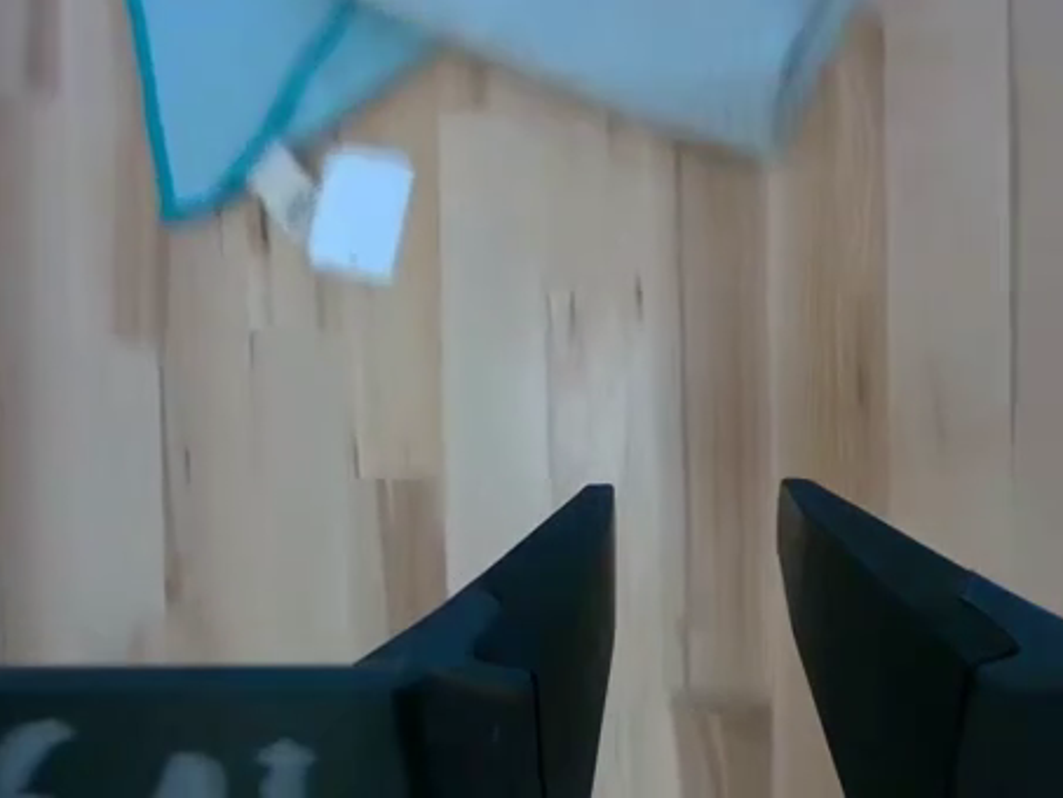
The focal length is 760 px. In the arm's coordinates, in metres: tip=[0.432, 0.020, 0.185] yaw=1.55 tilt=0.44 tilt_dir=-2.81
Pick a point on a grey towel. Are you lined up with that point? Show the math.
Grey towel: at (691, 36)
Where the gripper would land: (729, 460)
Offset right in the image ≈ -0.011 m
Offset up in the image ≈ 0.163 m
Image right, in the arm's axes = (cos(yaw), sin(yaw)) = (cos(1.55), sin(1.55)) = (0.021, 1.000)
Image up, in the arm's axes = (-sin(yaw), cos(yaw)) = (-1.000, 0.021)
Move = offset right × image right + offset up × image up = -0.011 × (0.021, 1.000) + 0.163 × (-1.000, 0.021) = (-0.163, -0.008) m
Target = tip + move = (0.432, 0.020) + (-0.163, -0.008) = (0.269, 0.012) m
Length of the move = √((-0.163)² + (-0.008)²) = 0.163 m
Lined up (within 0.02 m)? 0.163 ≥ 0.02, so no
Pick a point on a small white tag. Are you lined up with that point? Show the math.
Small white tag: at (367, 172)
Where the gripper would land: (729, 460)
Offset right in the image ≈ -0.145 m
Offset up in the image ≈ 0.118 m
Image right, in the arm's axes = (cos(yaw), sin(yaw)) = (cos(1.55), sin(1.55)) = (0.021, 1.000)
Image up, in the arm's axes = (-sin(yaw), cos(yaw)) = (-1.000, 0.021)
Move = offset right × image right + offset up × image up = -0.145 × (0.021, 1.000) + 0.118 × (-1.000, 0.021) = (-0.121, -0.143) m
Target = tip + move = (0.432, 0.020) + (-0.121, -0.143) = (0.311, -0.123) m
Length of the move = √((-0.121)² + (-0.143)²) = 0.187 m
Lined up (within 0.02 m)? 0.187 ≥ 0.02, so no
